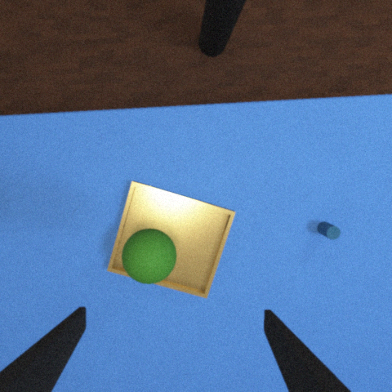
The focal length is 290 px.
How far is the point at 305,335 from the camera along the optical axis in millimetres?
420

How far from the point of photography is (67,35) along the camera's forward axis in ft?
2.957

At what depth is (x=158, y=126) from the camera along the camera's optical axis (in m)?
0.365

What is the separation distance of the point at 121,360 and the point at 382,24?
1.197 metres

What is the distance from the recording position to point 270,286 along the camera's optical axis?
40.6 cm

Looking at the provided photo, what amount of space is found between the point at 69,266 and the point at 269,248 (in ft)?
0.897

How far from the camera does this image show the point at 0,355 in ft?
1.300

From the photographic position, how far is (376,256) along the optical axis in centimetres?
40.9

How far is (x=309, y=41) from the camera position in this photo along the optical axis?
3.129 ft

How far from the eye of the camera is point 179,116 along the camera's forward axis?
0.365 meters

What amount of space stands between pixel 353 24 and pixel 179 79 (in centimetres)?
58.7

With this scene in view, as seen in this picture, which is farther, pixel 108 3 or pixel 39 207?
pixel 108 3

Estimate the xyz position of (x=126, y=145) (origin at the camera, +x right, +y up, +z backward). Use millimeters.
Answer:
(-89, 65, -366)

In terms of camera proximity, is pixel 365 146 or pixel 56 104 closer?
pixel 365 146

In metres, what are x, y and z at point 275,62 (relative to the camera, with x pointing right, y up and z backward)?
(0.259, 0.437, -0.956)

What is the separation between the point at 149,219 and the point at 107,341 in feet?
0.614
